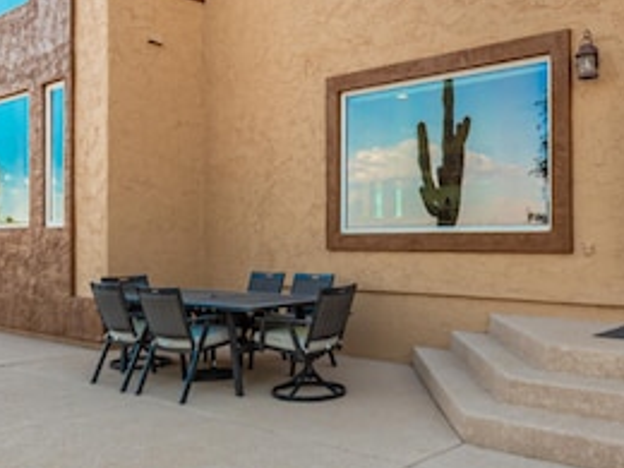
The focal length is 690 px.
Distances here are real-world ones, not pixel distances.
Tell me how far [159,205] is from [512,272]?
4.72m

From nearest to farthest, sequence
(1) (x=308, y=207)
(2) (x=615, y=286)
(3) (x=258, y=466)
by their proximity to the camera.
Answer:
1. (3) (x=258, y=466)
2. (2) (x=615, y=286)
3. (1) (x=308, y=207)

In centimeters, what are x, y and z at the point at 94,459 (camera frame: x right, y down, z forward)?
(-132, 137, 452)

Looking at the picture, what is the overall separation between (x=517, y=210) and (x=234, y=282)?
4.07 metres

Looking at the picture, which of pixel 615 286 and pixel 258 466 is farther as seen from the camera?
pixel 615 286

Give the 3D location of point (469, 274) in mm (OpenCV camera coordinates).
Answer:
(1549, 381, 6651)

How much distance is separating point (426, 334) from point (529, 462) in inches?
114

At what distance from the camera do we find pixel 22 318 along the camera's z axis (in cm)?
994

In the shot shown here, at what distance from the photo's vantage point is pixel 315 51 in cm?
802

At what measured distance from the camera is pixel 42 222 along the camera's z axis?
31.5 ft

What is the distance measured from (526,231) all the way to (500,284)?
1.88ft

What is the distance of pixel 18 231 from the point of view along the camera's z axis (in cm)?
1012

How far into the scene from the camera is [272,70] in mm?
8527

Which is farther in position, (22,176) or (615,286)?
(22,176)

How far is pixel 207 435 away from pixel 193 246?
4.65 meters

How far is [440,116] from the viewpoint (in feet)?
22.9

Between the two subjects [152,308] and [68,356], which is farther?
[68,356]

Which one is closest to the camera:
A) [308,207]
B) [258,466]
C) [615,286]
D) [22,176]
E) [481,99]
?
[258,466]

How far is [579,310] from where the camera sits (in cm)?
586

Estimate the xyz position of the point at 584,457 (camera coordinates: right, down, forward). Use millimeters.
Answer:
(1592, 1282, 3999)

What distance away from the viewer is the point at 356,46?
760cm

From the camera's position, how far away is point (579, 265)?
583cm

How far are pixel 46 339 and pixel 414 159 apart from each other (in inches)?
217
